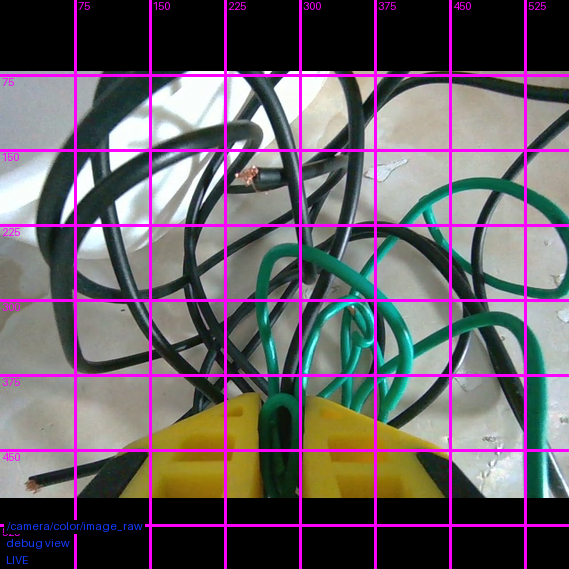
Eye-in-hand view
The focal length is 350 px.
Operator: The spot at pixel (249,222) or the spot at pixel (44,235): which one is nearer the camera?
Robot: The spot at pixel (44,235) is nearer.
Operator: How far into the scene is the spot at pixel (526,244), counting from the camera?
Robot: Roughly 11.7 centimetres.
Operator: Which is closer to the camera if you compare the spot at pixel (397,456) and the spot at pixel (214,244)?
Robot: The spot at pixel (397,456), by the look of it.
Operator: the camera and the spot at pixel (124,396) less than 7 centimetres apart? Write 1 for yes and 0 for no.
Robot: 0
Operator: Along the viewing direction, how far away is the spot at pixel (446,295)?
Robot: Depth: 11.6 centimetres.
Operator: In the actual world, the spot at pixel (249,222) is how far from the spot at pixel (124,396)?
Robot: Looks like 7.6 centimetres.
